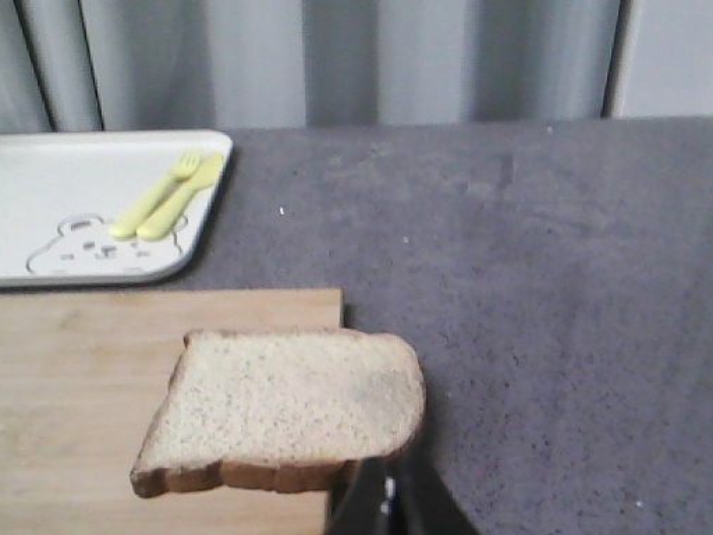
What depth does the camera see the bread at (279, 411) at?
35.0 centimetres
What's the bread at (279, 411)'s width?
13.6 centimetres
